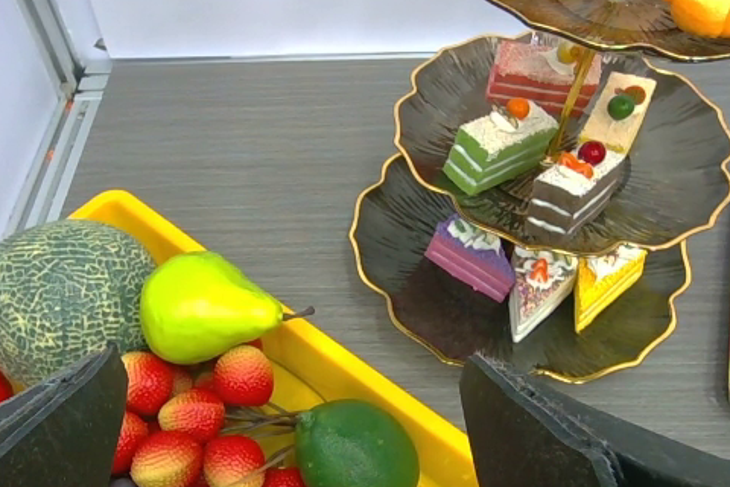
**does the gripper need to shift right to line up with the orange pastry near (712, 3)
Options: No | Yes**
Yes

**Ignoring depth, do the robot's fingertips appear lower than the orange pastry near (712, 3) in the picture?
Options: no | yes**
yes

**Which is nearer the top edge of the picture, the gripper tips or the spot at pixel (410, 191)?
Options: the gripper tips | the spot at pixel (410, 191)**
the spot at pixel (410, 191)

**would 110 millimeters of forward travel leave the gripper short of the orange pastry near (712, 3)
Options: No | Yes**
Yes

